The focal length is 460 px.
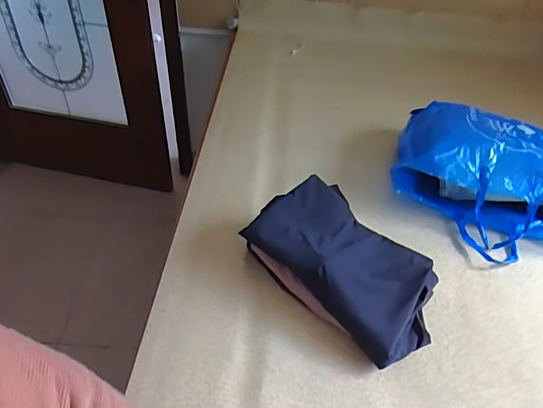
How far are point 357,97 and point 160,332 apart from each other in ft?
3.231

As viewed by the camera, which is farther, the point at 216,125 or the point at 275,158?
the point at 216,125

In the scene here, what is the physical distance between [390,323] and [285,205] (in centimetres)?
27.2

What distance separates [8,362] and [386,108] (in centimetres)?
129.6

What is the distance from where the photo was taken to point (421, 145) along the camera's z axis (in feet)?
3.405

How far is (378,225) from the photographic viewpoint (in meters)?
0.954

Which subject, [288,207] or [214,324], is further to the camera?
[288,207]

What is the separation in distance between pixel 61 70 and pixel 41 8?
0.222 metres

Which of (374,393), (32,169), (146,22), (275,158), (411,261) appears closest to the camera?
(374,393)

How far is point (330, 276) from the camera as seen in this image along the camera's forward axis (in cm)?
73.4

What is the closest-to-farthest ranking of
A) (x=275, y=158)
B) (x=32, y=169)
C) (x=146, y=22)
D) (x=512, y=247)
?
(x=512, y=247) < (x=275, y=158) < (x=146, y=22) < (x=32, y=169)

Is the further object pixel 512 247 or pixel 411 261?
pixel 512 247

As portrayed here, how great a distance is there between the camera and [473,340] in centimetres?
75.5

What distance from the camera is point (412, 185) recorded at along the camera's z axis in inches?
40.96

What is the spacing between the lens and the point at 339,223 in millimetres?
806

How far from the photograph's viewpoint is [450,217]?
0.982m

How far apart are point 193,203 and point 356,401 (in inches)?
19.55

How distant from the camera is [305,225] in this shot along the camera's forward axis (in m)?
0.791

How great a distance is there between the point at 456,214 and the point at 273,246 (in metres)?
0.449

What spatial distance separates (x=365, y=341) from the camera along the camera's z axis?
0.705 m

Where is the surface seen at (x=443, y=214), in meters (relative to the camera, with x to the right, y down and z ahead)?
(0.370, 0.023, 0.987)

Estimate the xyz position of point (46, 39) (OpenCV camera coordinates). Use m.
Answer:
(-0.831, -0.606, 1.730)

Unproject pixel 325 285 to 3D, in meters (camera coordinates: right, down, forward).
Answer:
(0.087, 0.132, 0.741)
